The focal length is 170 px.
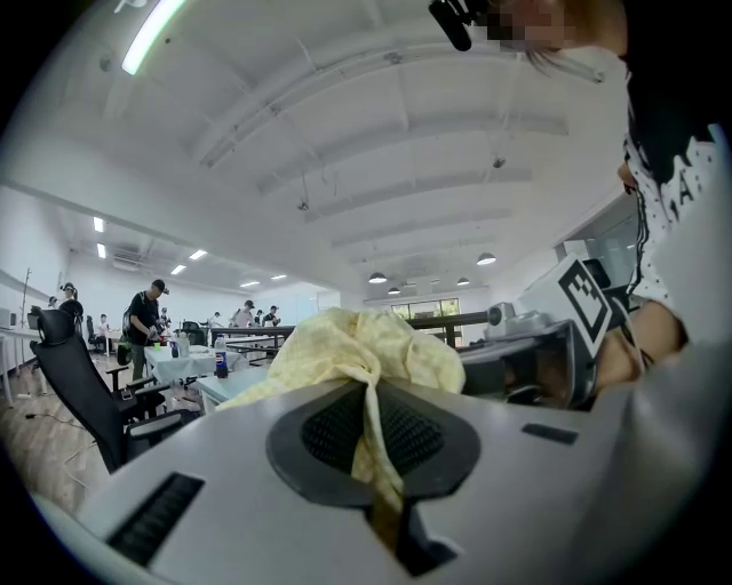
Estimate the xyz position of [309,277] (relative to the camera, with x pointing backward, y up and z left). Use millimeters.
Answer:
(-4411, 371, 1405)

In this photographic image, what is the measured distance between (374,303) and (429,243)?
10.511ft

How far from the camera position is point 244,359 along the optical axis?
58.94 inches

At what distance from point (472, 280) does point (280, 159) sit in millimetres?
7392

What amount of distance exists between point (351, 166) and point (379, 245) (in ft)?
9.527

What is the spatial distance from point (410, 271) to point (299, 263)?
4352 millimetres

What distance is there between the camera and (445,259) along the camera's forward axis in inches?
243.34

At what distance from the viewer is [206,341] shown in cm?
370.4

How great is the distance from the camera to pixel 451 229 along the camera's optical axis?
4695 millimetres

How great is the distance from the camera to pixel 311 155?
2.326 m

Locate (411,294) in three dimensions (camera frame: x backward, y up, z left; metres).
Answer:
(-6.740, -0.124, -1.932)

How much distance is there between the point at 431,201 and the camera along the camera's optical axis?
3750 mm

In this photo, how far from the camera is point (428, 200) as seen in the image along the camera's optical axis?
12.148 feet

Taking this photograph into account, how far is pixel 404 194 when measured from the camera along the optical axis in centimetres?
344.7

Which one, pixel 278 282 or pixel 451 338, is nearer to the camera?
pixel 451 338

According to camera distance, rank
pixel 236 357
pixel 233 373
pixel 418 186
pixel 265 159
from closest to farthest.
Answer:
pixel 233 373
pixel 236 357
pixel 265 159
pixel 418 186

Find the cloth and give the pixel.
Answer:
[356, 345]

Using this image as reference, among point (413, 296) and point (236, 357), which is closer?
point (236, 357)
